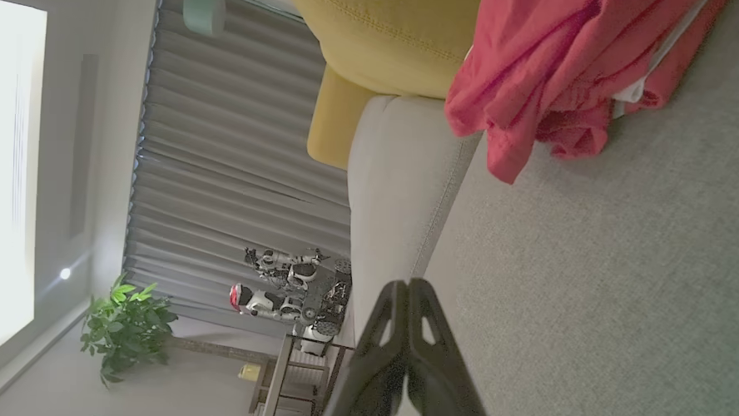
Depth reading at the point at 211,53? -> 12.1 feet
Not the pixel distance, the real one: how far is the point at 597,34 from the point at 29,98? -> 11.1 feet
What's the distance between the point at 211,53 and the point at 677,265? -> 13.2 feet
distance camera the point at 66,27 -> 9.9 feet
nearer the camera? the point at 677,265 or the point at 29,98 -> the point at 677,265
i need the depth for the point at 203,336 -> 12.9 feet
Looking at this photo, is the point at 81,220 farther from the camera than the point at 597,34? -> yes
